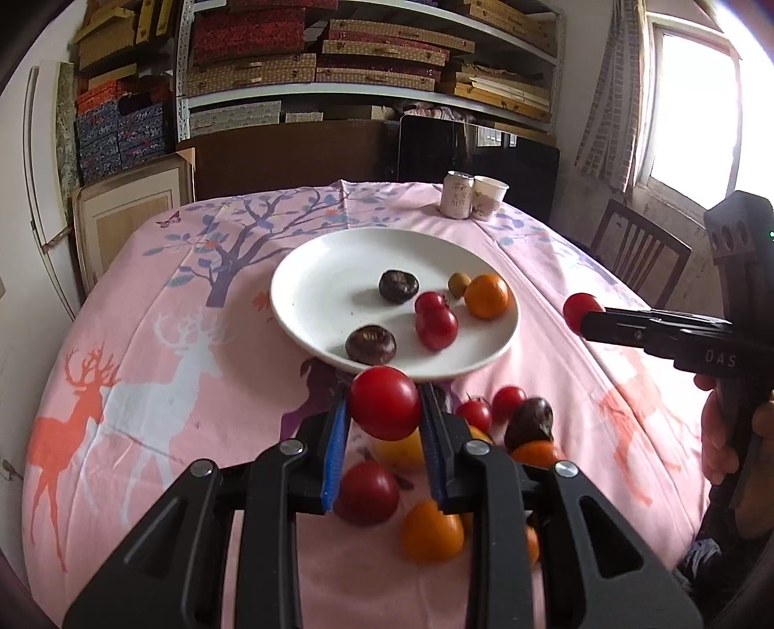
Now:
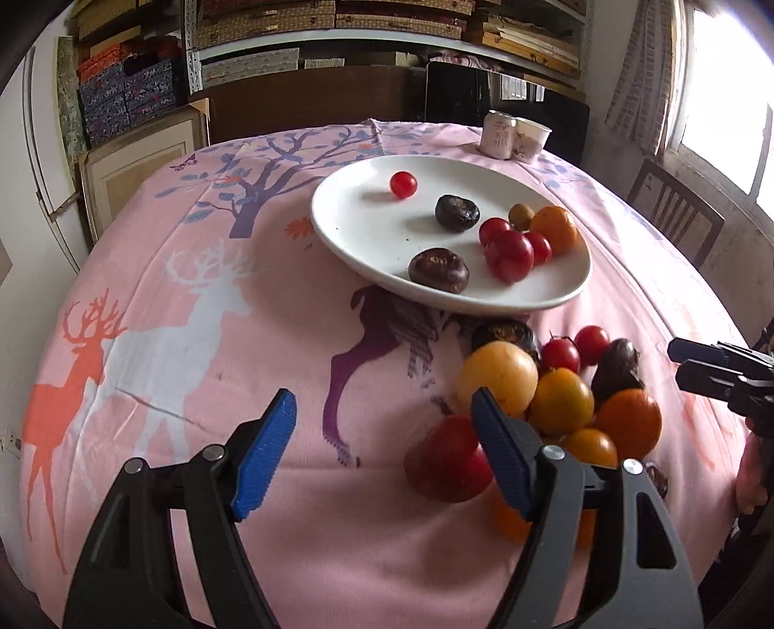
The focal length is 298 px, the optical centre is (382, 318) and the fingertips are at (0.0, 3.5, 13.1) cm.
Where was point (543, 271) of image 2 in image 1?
[473, 336]
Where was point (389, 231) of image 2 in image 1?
[337, 305]
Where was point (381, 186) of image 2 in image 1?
[335, 260]
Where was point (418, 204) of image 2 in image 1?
[365, 278]
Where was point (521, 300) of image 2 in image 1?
[443, 367]
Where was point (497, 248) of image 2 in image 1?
[424, 322]
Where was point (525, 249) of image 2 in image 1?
[449, 322]
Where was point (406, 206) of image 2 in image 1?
[354, 281]
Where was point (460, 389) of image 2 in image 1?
[375, 443]
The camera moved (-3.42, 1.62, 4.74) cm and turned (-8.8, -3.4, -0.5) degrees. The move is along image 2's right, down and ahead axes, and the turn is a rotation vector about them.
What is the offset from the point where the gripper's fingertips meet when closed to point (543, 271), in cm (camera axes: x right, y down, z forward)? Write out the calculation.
Match in image 1: (473, 336)
Lens distortion: too large to triangulate
Estimated depth ≈ 23.2 cm
Right of the camera ≈ 14.1 cm
Down from the camera ≈ -4.1 cm
From the fingertips = (right, down, depth) - fingertips = (14.1, -4.1, 23.2) - (0.0, 3.5, 13.1) = (14.1, -7.6, 10.1) cm
Would closing now pinch that exact spot? no
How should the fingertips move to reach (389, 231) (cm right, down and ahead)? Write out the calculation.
Match in image 1: (337, 305)
Lens distortion: small
Corrected for the turn = (337, 305) rotated by (8.8, 3.4, 0.5) degrees = (355, 258)
Disparity in x = 355 - 389 = -34 px
Pixels from centre = 355 - 382 = -27 px
Depth = (focal length * move right - pixels from centre * move ahead) / disparity = (298 * (-3.42) - (-27) * 4.74) / (-34) = (-1019.16 - (-127.98)) / (-34) = -891.18 / (-34) = 26.2 cm
Right of the camera ≈ 0.6 cm
Down from the camera ≈ -7.9 cm
From the fingertips = (right, down, depth) - fingertips = (0.6, -7.9, 26.2) - (0.0, 3.5, 13.1) = (0.6, -11.4, 13.1) cm
Would closing now pinch that exact spot? no
